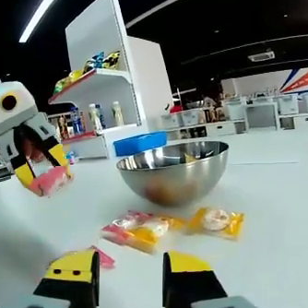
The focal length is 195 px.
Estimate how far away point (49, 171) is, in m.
0.20
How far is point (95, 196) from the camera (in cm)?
48.1
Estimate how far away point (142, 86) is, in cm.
303.0
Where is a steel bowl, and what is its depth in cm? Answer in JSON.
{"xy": [173, 171], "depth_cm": 25.0}
